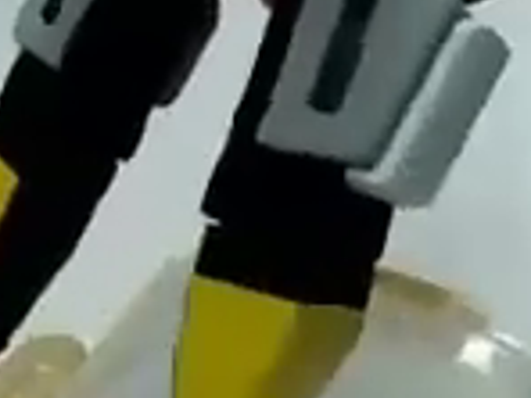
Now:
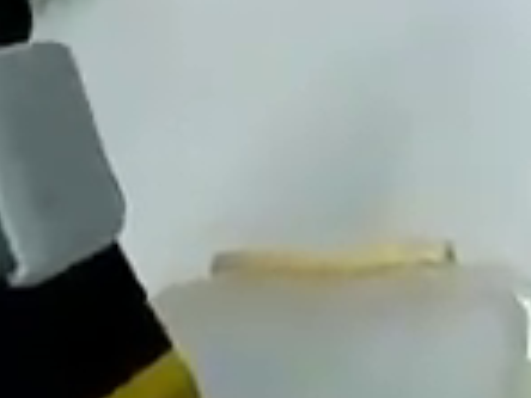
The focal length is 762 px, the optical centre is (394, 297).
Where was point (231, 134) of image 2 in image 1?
hidden
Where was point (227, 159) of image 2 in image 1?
hidden
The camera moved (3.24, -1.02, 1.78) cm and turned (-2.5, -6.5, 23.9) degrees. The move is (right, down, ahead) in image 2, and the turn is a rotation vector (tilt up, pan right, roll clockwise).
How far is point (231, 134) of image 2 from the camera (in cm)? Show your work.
In image 1: hidden, so can't triangulate
Depth by eye: about 35.8 cm
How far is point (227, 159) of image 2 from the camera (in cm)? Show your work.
In image 1: hidden, so can't triangulate
Depth by eye: about 34.5 cm
